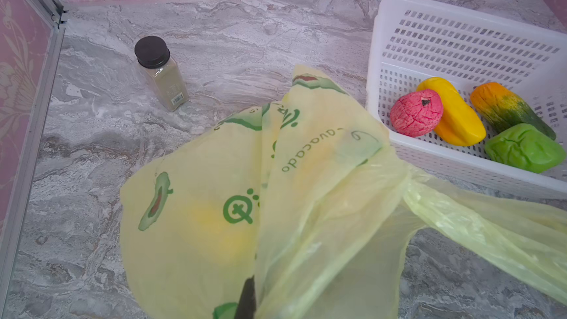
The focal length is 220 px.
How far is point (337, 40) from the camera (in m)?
0.464
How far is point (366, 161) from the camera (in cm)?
10.4
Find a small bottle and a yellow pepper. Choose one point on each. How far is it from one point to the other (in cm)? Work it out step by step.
Small bottle: pixel (152, 51), depth ≈ 29.7 cm
Yellow pepper: pixel (461, 129), depth ≈ 35.2 cm
Difference across the image ≈ 47.5 cm
Depth difference = 35.2 - 29.7 = 5.5 cm
Distance = √(difference across the image² + depth difference²) = √(47.5² + 5.5²) = 47.8 cm
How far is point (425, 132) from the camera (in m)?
0.355
